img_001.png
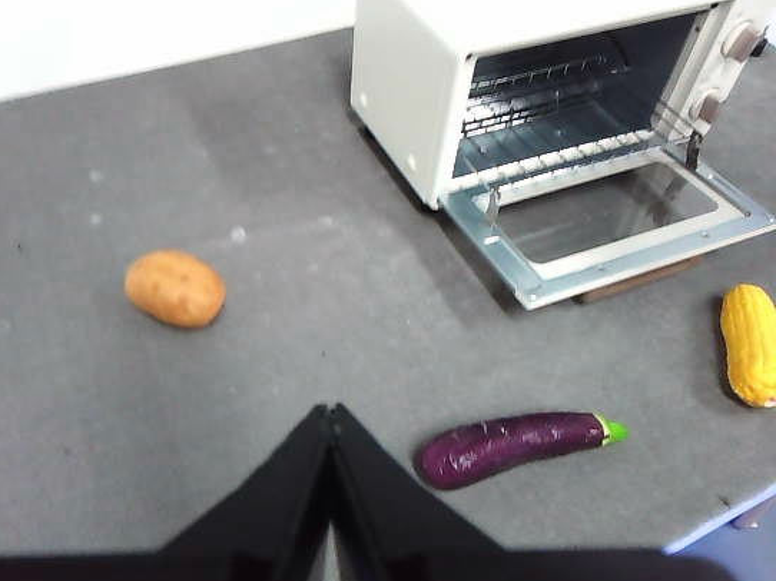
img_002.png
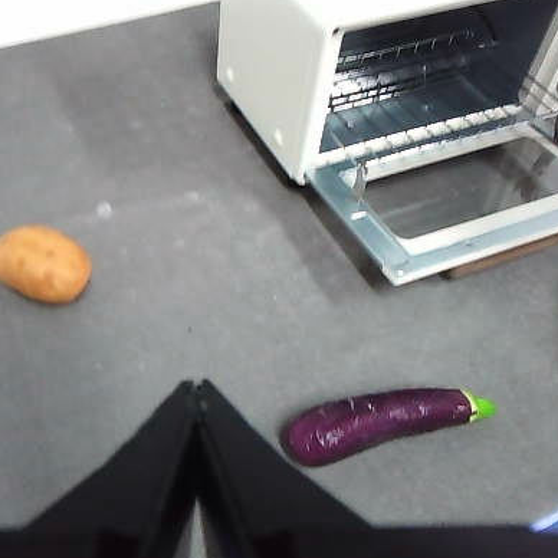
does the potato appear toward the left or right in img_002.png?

left

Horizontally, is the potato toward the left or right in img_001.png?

left

